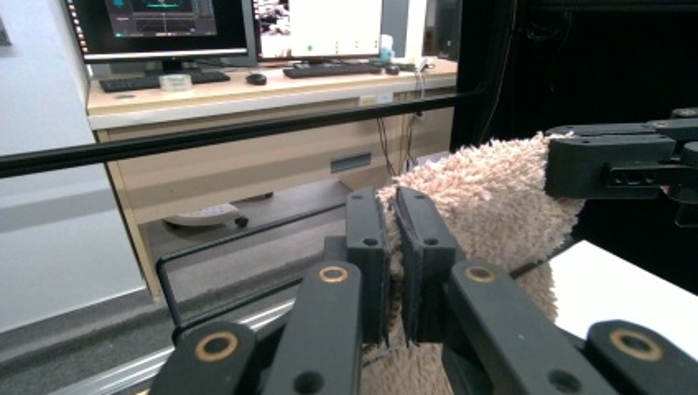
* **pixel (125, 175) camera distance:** 3.8 feet
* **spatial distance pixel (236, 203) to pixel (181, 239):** 1.3 feet
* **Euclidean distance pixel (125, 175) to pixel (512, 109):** 4.8 feet
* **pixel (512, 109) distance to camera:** 4.8 feet
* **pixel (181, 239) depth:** 5.6 feet
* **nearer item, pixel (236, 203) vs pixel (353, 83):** Pixel (353, 83)
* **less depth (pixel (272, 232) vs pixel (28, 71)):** Pixel (28, 71)
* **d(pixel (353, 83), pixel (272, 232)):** 2.7 feet
